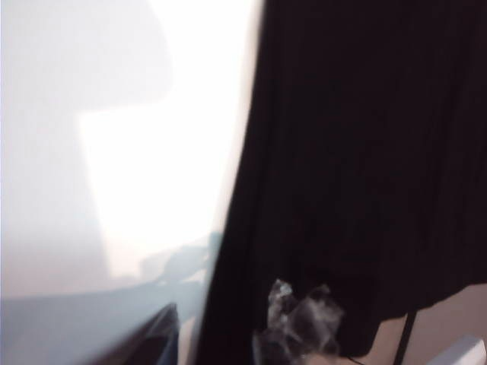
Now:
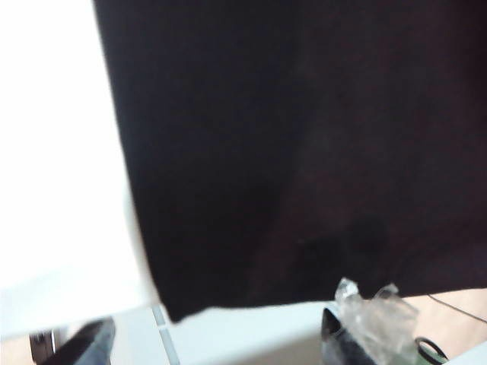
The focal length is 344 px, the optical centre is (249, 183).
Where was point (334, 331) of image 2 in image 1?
on the gripper
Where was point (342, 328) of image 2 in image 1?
on the gripper
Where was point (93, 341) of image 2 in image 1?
on the gripper
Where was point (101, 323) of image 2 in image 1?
on the gripper
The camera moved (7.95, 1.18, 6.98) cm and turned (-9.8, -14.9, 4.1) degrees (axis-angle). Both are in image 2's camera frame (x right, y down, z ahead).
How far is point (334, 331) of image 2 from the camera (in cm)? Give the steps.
Same point in image 1: it moves with the camera, so can't triangulate
Estimated depth ≈ 8.6 cm
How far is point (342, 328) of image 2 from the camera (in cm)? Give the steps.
Same point in image 1: it moves with the camera, so can't triangulate
Estimated depth ≈ 8.6 cm
